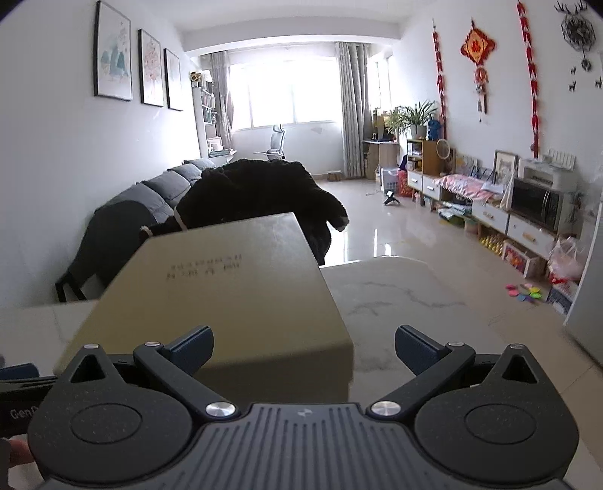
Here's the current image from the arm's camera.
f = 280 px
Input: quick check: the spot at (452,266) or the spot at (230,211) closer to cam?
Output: The spot at (230,211).
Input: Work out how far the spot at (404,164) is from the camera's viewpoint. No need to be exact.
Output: 11 feet.
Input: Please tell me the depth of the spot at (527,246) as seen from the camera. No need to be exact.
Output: 5 feet.
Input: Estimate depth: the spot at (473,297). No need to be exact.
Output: 5 feet.
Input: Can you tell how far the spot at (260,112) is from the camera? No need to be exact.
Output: 13 feet.
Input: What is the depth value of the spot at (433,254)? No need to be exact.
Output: 7 feet.
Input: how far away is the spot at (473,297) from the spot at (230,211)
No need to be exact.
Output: 5 feet.
